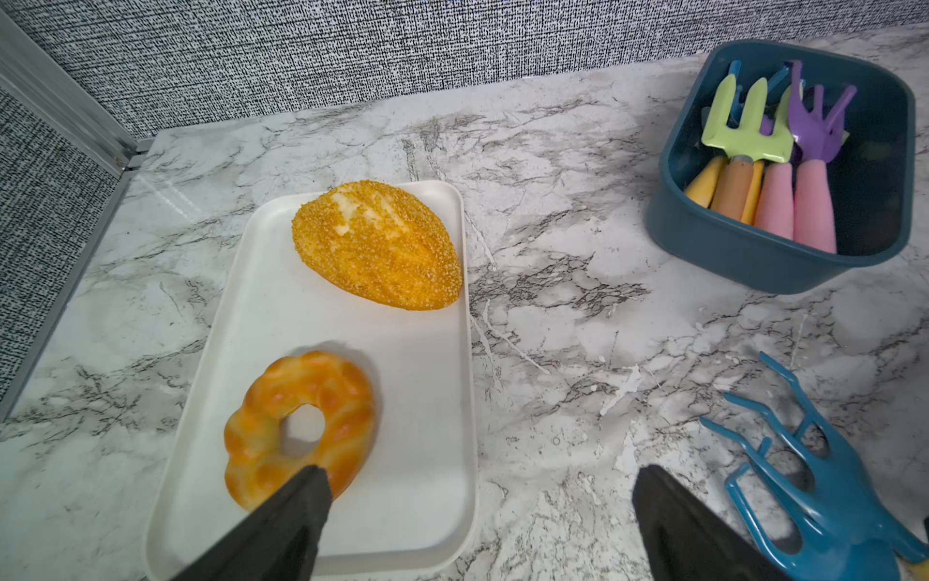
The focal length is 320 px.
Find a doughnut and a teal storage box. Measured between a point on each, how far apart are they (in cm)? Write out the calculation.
Doughnut: pixel (321, 380), depth ≈ 23.2 cm
Teal storage box: pixel (753, 257), depth ≈ 23.7 cm
Offset across the image ≈ 32.4 cm
Depth offset = 23.7 - 23.2 = 0.5 cm
Distance = sqrt(offset across the image^2 + depth offset^2) = sqrt(32.4^2 + 0.5^2) = 32.4 cm
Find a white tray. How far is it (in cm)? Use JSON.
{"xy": [401, 519], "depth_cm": 21.2}
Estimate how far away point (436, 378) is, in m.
0.251
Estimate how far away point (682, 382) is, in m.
0.242
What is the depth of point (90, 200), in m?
0.411
